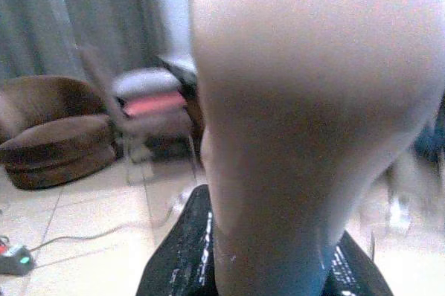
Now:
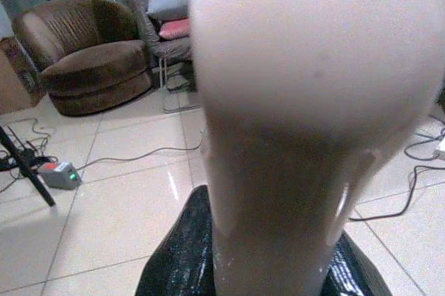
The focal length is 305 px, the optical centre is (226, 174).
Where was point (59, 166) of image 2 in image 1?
[9, 249]
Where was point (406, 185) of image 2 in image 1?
hidden
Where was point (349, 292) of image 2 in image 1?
on the gripper
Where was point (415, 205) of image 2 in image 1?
hidden
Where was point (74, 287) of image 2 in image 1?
out of view
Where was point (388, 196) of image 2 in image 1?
hidden
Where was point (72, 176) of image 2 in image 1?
[25, 260]
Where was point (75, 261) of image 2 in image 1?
out of view
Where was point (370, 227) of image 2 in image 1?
out of view
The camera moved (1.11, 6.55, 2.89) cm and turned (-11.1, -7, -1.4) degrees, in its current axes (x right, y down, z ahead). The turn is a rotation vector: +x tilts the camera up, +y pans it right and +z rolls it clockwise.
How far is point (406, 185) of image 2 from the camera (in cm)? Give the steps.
In image 1: hidden, so can't triangulate
Depth ~ 102.8 cm
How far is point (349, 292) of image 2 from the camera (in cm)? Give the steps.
In image 1: it moves with the camera, so can't triangulate
Depth ~ 5.9 cm
